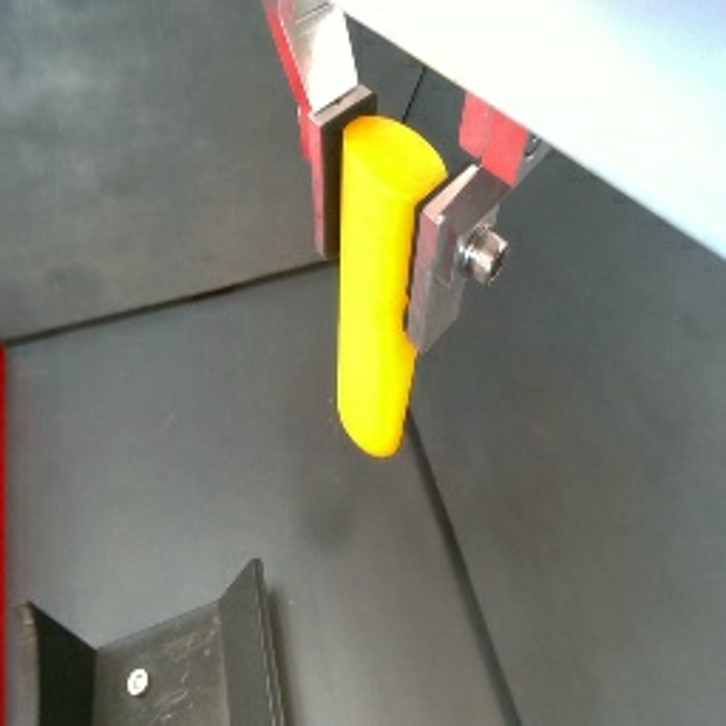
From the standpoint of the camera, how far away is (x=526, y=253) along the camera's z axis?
0.29m

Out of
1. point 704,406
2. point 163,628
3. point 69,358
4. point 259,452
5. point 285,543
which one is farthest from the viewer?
point 69,358

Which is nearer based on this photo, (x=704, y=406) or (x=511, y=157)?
(x=511, y=157)

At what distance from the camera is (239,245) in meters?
0.39

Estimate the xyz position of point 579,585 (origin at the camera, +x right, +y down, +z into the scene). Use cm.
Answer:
(11.7, 8.5, 22.8)

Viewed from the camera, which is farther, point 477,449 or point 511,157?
point 477,449

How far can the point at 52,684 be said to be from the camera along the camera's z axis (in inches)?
8.12

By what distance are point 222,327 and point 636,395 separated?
30.3 cm

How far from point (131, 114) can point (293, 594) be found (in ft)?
1.02

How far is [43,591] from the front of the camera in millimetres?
275

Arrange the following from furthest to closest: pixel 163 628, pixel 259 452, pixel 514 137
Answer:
pixel 259 452 > pixel 163 628 > pixel 514 137

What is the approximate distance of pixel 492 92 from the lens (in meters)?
0.08

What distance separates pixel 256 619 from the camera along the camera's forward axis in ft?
0.77

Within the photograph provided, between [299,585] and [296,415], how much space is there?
0.319 ft

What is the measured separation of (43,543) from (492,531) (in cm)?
28.8

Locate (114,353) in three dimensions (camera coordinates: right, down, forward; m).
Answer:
(-0.199, -0.008, 0.366)

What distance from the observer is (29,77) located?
34.4 centimetres

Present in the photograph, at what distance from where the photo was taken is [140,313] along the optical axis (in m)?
0.39

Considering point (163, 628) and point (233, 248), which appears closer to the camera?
point (163, 628)

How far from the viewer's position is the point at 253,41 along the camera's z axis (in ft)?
1.23

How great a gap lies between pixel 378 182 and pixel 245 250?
29.6cm

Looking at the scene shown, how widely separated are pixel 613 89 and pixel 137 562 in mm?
309

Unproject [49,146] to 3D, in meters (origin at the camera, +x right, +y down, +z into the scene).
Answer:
(-0.244, -0.132, 0.352)
